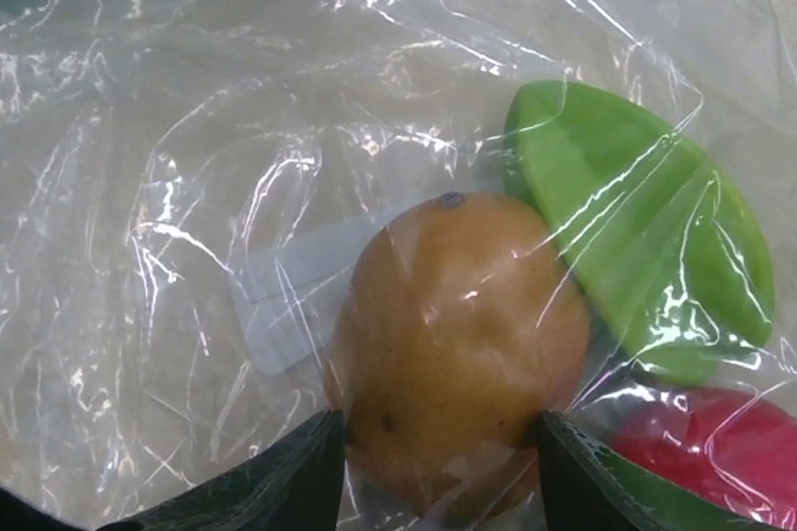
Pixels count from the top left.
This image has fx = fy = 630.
Prompt: If the gripper were moved 3.8 cm forward, would its fingertips stop short of the bag near 364,160?
Response: yes

Prompt: Is the brown fruit near 458,348 too far for the gripper's fingertips, given they can travel 1.3 cm at most?
Response: yes

Prompt: What lateral direction in this image must the bag near 364,160 travel to become aligned with the gripper?
Response: right

Prompt: The bag near 364,160 doesn't move. Which direction in the frame, up or down, does the brown fruit near 458,348 have to travel to reach it?
Response: up

